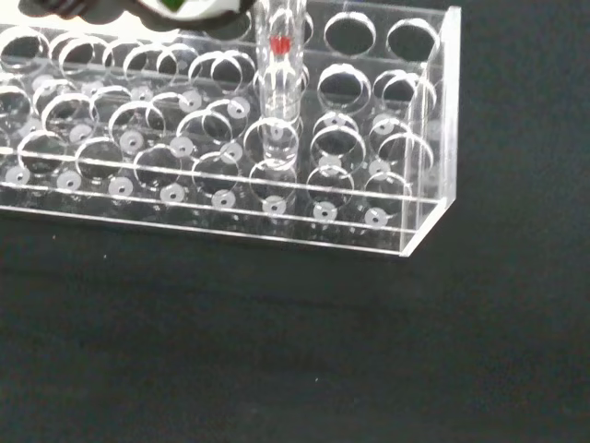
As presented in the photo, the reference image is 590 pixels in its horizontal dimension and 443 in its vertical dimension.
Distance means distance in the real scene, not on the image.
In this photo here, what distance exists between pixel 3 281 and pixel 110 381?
0.067 meters

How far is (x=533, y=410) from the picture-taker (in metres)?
0.242

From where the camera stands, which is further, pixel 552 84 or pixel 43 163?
pixel 552 84

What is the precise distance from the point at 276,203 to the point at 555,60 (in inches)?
6.67

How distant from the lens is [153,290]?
25.3cm

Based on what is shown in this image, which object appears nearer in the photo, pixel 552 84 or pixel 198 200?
pixel 198 200

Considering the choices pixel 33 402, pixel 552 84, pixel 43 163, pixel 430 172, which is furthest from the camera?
pixel 552 84

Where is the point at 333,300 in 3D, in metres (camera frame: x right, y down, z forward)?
(0.016, 0.035, 0.254)

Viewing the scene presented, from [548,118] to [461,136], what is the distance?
0.152 ft

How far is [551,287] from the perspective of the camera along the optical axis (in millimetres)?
260

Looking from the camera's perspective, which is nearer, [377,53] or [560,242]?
[377,53]

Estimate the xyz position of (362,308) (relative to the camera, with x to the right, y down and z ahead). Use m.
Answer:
(0.029, 0.039, 0.253)

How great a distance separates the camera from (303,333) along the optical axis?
249 millimetres

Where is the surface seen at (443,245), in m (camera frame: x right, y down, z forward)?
(0.068, 0.011, 0.264)

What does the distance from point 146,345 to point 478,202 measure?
0.167 meters

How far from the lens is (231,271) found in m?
0.256

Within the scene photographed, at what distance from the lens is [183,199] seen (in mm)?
263

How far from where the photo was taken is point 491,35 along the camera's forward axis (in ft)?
0.999

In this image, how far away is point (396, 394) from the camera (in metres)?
0.242

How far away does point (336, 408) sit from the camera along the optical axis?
239 millimetres

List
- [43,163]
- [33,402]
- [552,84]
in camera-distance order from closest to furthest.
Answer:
[33,402]
[43,163]
[552,84]

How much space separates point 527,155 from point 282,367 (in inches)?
6.25
